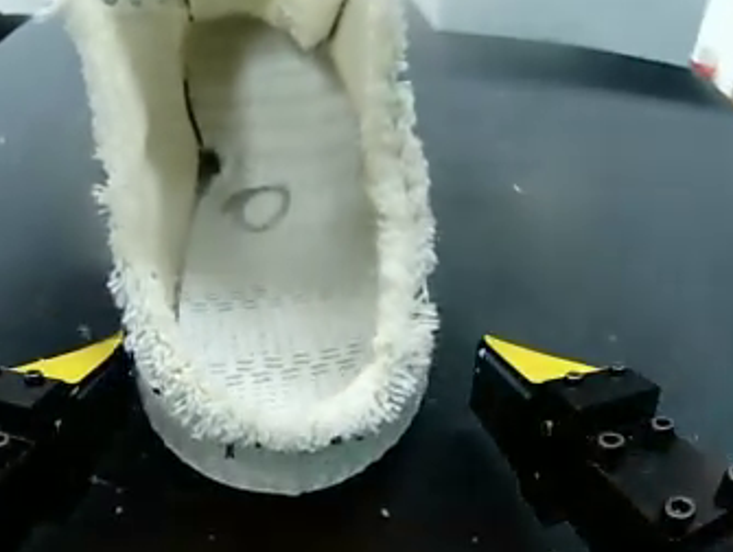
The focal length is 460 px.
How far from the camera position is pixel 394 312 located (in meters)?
0.094

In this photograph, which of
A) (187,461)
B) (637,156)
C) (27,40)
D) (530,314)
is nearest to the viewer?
(187,461)

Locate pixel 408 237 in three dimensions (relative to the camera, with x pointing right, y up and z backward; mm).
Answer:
(9, 8, -97)

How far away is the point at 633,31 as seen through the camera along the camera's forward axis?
1.073 ft

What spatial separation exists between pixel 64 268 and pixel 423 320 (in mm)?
123

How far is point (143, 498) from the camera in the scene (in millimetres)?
97

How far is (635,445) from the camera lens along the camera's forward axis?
0.221ft

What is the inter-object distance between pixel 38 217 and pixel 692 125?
1.308ft

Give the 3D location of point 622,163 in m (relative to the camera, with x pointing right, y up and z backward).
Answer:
(0.140, 0.053, -0.218)

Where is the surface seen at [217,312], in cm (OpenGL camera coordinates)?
(-4.0, -1.1, -12.1)

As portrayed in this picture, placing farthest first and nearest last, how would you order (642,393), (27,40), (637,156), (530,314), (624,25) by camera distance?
(624,25) > (27,40) > (637,156) > (530,314) > (642,393)

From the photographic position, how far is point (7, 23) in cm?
86.4

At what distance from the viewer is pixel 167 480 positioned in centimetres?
10.1

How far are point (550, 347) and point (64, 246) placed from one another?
0.171m

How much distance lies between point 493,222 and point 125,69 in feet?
0.460

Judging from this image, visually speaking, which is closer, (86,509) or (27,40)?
(86,509)

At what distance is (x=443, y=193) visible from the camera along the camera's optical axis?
0.186 metres

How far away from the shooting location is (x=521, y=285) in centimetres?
15.6

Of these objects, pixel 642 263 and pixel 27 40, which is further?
pixel 27 40

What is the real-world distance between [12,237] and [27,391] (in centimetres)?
11.3

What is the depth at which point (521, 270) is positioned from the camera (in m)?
0.161

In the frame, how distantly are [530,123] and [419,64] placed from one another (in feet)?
0.278

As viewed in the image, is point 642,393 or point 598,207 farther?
point 598,207
